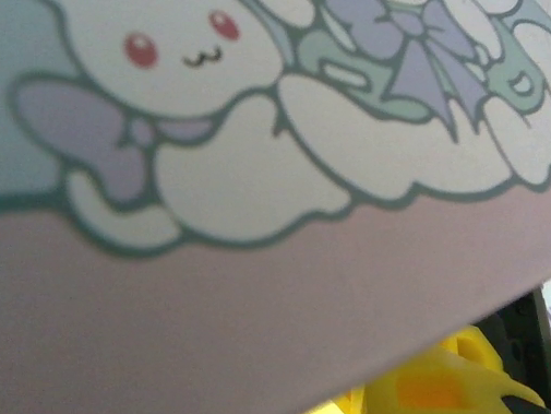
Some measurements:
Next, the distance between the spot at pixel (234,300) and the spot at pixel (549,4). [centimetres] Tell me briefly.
My estimate is 8.1 cm.
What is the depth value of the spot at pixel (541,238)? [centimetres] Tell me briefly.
It's about 6.2 cm away.
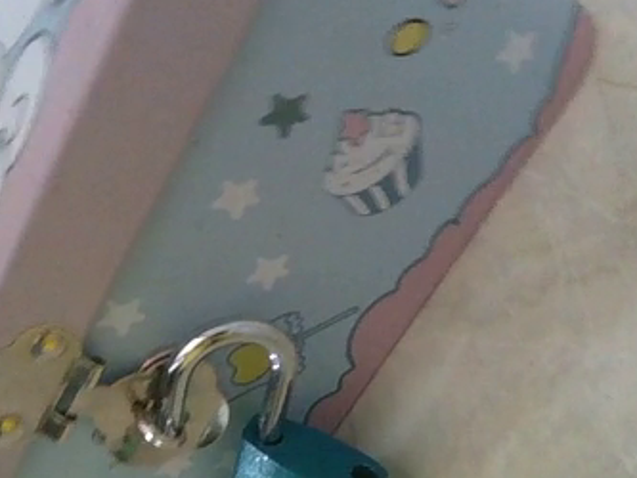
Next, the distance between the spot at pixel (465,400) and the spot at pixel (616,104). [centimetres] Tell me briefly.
My estimate is 5.3 cm.
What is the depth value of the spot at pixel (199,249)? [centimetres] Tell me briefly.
It's about 10.8 cm away.
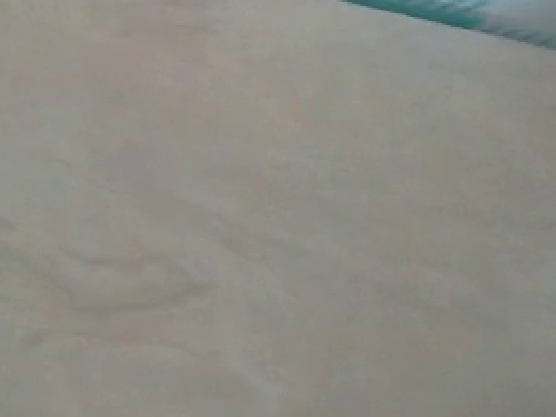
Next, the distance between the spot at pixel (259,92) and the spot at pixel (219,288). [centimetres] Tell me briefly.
My estimate is 13.7 cm.
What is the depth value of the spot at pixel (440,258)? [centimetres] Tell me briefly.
It's about 39.6 cm away.
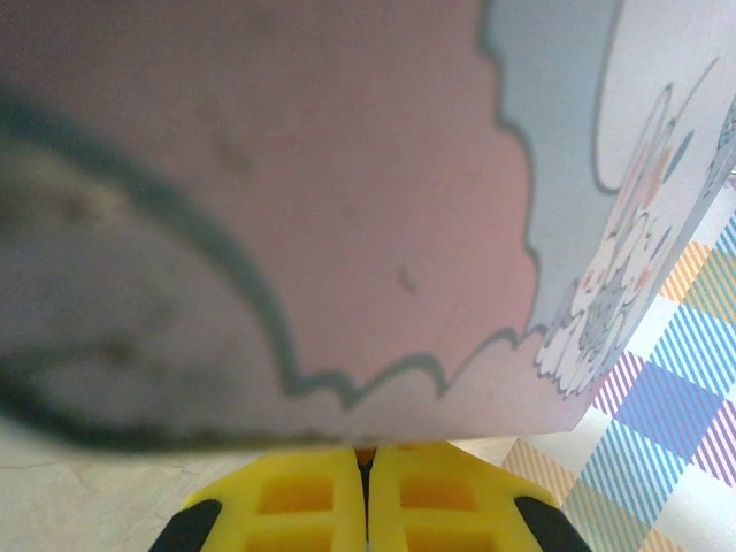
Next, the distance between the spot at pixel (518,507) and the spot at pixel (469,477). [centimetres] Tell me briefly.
My estimate is 0.9 cm.
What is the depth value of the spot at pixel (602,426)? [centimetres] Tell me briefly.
It's about 57.8 cm away.
